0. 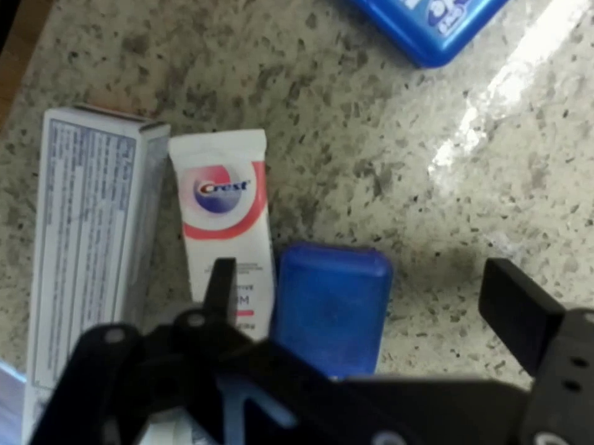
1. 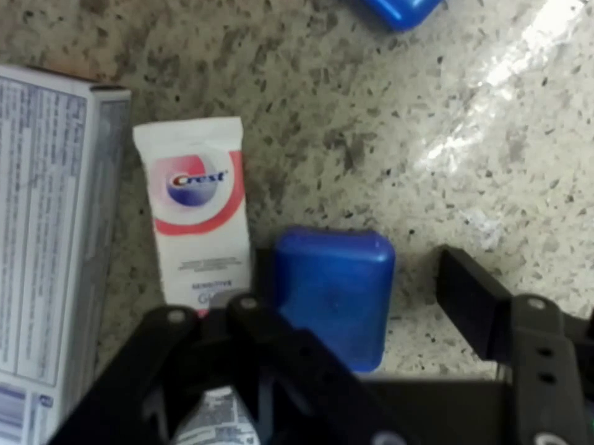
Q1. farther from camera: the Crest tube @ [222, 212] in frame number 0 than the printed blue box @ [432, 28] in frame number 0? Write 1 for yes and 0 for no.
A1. 1

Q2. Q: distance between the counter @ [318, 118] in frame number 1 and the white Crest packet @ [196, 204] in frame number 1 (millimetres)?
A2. My estimate is 53 millimeters.

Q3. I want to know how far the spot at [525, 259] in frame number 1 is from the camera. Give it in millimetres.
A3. Looks like 168 millimeters.

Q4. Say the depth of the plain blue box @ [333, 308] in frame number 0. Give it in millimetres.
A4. I'd say 169 millimeters.

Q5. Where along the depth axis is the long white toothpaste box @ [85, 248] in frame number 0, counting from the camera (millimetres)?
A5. Maybe 152 millimeters.

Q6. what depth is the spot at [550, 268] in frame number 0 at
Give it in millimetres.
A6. Roughly 175 millimeters.

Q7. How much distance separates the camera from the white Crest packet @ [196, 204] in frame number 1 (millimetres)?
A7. 162 millimeters or so.

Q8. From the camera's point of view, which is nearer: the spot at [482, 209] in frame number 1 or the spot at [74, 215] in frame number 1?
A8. It's the spot at [74, 215] in frame number 1.

